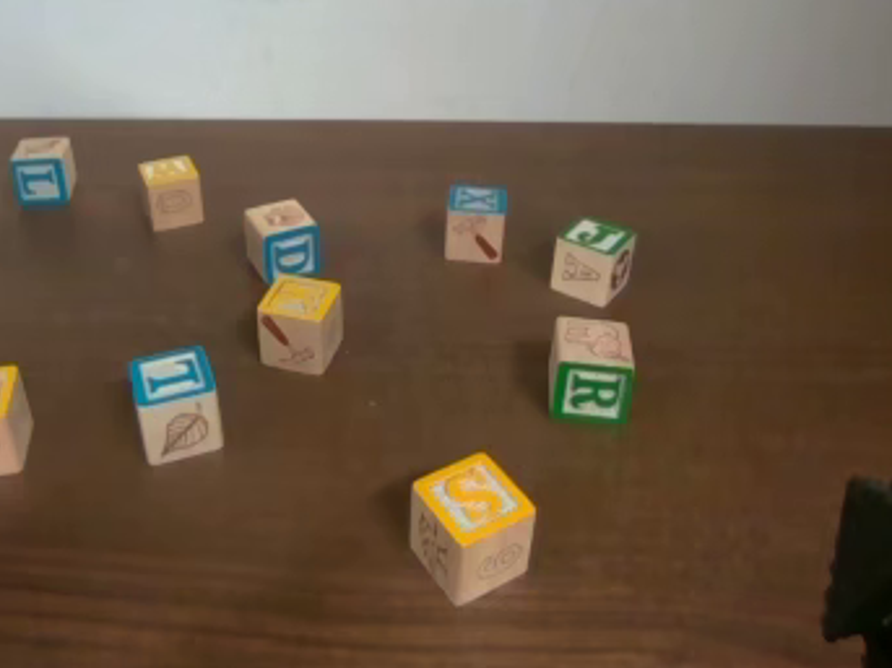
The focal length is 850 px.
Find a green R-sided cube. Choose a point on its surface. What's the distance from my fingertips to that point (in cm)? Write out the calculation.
Where the fingertips would meet: at (352, 532), depth ≈ 9.5 cm
Green R-sided cube: at (589, 380), depth ≈ 33.6 cm
Ahead = object depth − fingertip depth = 33.6 − 9.5 = 24.1 cm
Right of the fingertips ≈ 9.4 cm
Down from the fingertips ≈ 2.8 cm
Straight-line distance = √(ahead² + right² + down²) = √(24.1² + 9.4² + 2.8²) = 26.0 cm
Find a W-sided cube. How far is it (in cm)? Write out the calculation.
Position in the image: (172, 383)
Edges: (166, 355), (189, 456)
Size in pixels = √((189 − 166)² + (456 − 355)²) = 104 px
True size ≈ 4.1 cm
Depth = focal length × true size ÷ size in pixels = 850 × 4.1 ÷ 104 = 33.5 cm
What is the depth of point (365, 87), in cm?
61.0
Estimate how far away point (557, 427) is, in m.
0.34
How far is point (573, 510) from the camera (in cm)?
30.6
